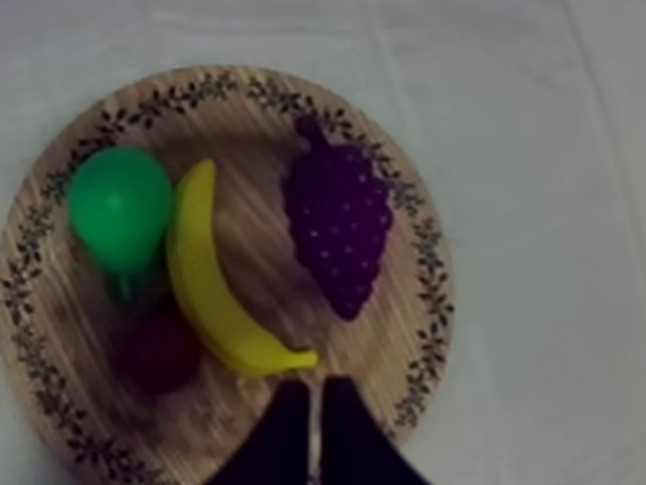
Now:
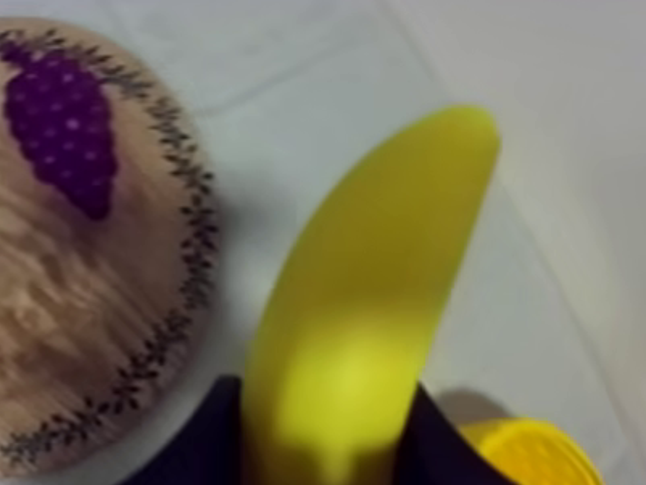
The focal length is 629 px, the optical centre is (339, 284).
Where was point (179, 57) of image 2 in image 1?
[451, 179]
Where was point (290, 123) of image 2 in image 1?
[526, 273]
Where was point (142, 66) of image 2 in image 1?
[418, 179]
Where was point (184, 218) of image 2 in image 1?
[419, 340]
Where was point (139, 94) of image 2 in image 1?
[409, 206]
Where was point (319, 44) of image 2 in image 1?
[568, 203]
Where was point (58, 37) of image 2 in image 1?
[347, 120]
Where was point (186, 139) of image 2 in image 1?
[439, 266]
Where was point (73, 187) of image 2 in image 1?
[335, 285]
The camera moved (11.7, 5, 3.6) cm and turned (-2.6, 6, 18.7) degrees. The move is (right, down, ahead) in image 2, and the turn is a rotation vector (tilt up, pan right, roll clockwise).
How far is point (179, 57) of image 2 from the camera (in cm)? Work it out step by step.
Same point in image 1: (451, 179)
Lens distortion: too large to triangulate
Depth ≈ 41.5 cm
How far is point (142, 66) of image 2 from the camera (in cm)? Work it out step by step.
Same point in image 1: (418, 179)
Lens distortion: too large to triangulate
Depth ≈ 39.6 cm
